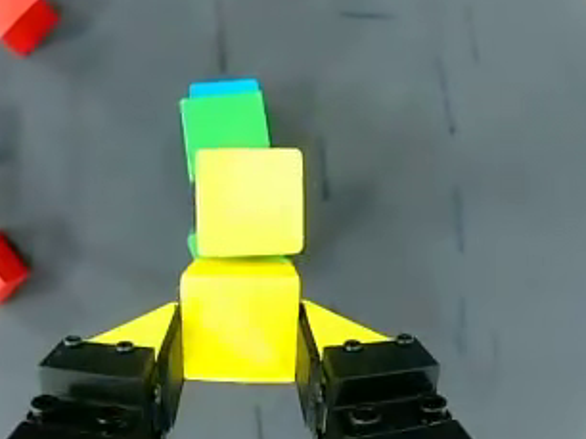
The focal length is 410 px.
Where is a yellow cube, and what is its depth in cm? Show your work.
Position in the image: (247, 188)
Edges: (196, 202), (303, 202)
Size in pixels = 303 − 196 = 107 px
True size ≈ 3.0 cm
Depth = focal length × true size / size in pixels = 410 × 3.0 / 107 = 11.5 cm
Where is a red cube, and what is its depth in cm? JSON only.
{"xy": [14, 10], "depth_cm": 16.4}
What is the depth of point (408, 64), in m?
0.220
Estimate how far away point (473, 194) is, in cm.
21.9
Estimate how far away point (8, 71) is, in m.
0.190
